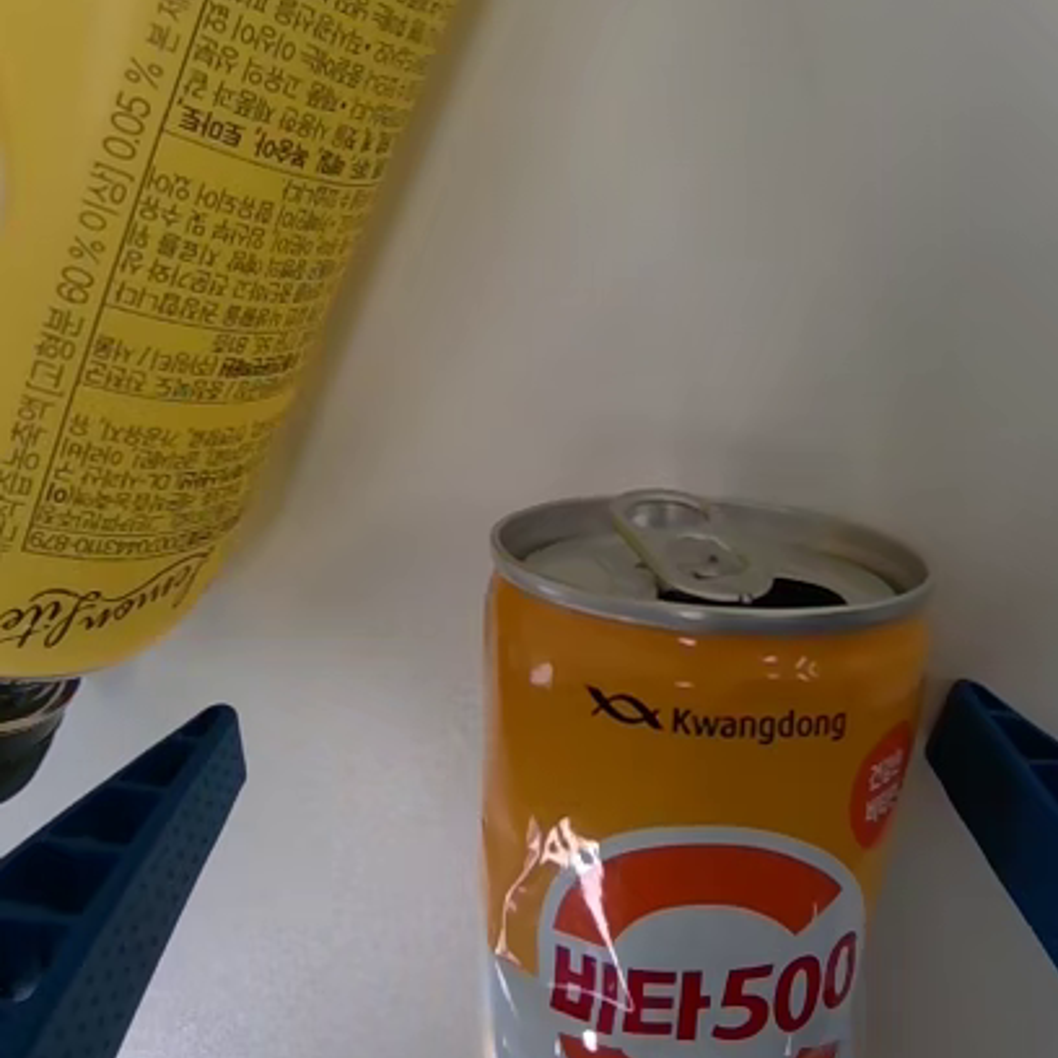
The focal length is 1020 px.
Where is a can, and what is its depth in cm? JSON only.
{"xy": [693, 893], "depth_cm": 9.9}
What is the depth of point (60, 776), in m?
0.219
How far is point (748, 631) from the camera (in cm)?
9.6
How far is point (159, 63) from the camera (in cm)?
11.2
